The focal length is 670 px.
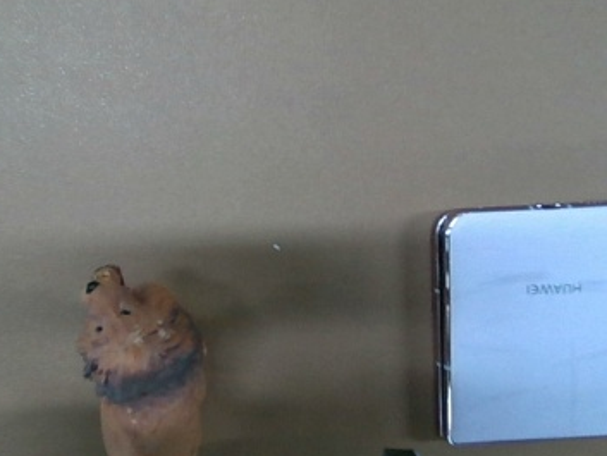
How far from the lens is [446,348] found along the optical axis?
0.249 m

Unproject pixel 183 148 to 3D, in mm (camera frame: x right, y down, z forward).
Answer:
(-43, -28, 236)

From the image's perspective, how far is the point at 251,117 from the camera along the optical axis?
23.9 centimetres

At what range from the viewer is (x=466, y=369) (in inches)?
9.78

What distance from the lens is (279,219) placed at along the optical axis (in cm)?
24.4

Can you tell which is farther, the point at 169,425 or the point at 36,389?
the point at 36,389

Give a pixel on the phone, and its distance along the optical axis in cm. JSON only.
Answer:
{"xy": [547, 322], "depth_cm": 25.0}

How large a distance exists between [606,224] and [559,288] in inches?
1.09

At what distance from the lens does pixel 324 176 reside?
0.805 ft

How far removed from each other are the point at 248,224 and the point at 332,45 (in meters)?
0.071

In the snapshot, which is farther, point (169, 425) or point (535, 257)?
point (535, 257)

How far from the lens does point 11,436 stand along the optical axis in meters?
0.237

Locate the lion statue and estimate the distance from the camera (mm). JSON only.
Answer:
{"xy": [143, 432], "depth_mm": 188}

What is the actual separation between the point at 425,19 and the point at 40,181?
0.150m

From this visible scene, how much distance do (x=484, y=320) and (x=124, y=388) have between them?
0.134 meters

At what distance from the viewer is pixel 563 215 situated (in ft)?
0.806

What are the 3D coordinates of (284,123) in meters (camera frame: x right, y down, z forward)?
(-0.007, -0.038, 0.241)

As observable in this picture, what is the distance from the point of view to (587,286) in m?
0.250
